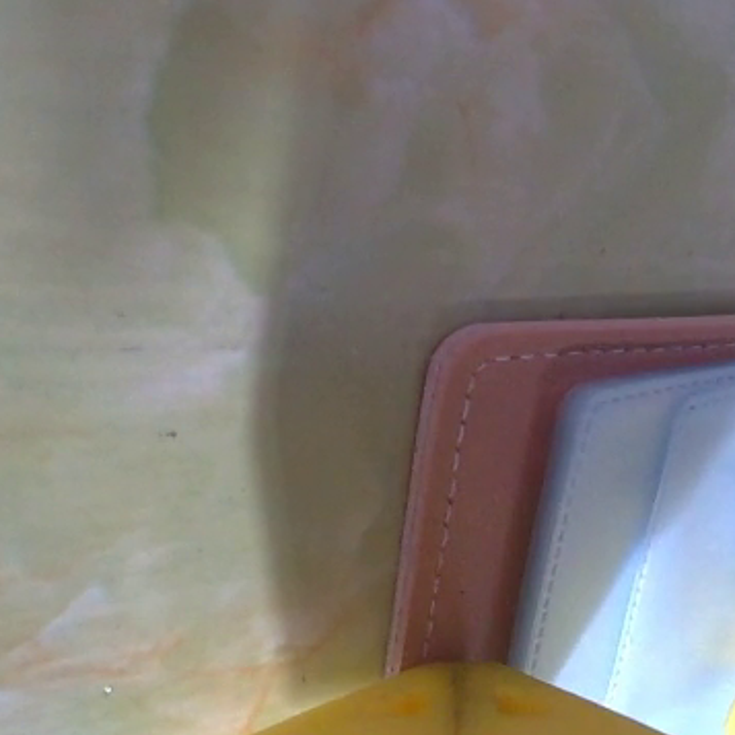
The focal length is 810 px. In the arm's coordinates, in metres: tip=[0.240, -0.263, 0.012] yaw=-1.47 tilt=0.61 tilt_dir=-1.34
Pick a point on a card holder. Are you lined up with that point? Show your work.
Card holder: at (480, 507)
Where the gripper would land if lowered vertically: (458, 655)
Gap right in the image ≈ 0.001 m
Gap up in the image ≈ 0.022 m
Image right, in the arm's axes = (cos(yaw), sin(yaw)) = (cos(-1.47), sin(-1.47)) = (0.101, -0.995)
Image up, in the arm's axes = (-sin(yaw), cos(yaw)) = (0.995, 0.101)
Move = gap right * image right + gap up * image up = 0.001 * (0.101, -0.995) + 0.022 * (0.995, 0.101) = (0.022, 0.001) m
New position = tip + move = (0.240, -0.263) + (0.022, 0.001) = (0.262, -0.262) m
Length of the move = sqrt(0.022^2 + 0.001^2) = 0.022 m
Lined up (within 0.02 m)? 0.022 >= 0.02, so no
